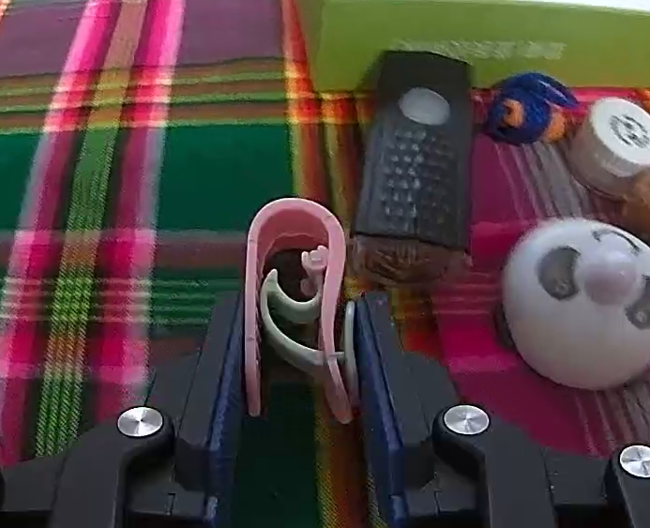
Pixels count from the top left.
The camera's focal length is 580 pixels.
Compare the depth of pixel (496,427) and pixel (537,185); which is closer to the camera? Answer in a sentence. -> Pixel (496,427) is the nearer one.
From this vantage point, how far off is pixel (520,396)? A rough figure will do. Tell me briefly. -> 128 mm.
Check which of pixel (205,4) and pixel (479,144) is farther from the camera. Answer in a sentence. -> I'd go with pixel (205,4).
